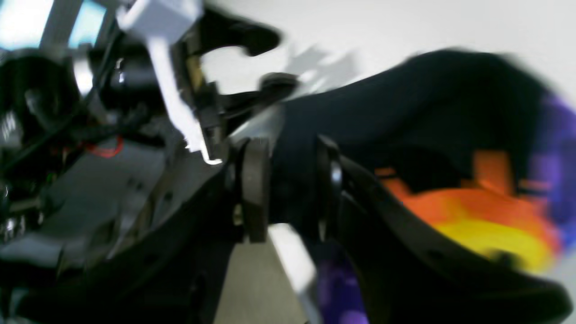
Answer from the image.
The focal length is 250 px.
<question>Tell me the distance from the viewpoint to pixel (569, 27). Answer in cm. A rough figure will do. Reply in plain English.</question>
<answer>Seen from the camera, pixel (569, 27) lies at a depth of 17 centimeters.</answer>
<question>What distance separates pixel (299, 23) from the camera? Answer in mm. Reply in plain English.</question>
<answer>The estimated depth of pixel (299, 23) from the camera is 369 millimeters.</answer>
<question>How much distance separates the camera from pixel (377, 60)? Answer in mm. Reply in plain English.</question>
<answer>Looking through the camera, pixel (377, 60) is about 260 millimeters away.</answer>
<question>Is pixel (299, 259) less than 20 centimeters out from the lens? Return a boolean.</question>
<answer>False</answer>
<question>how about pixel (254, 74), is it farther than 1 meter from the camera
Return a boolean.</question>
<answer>False</answer>
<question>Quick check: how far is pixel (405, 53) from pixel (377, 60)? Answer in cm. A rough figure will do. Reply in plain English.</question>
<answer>In the real scene, pixel (405, 53) and pixel (377, 60) are separated by 3 centimeters, point to point.</answer>
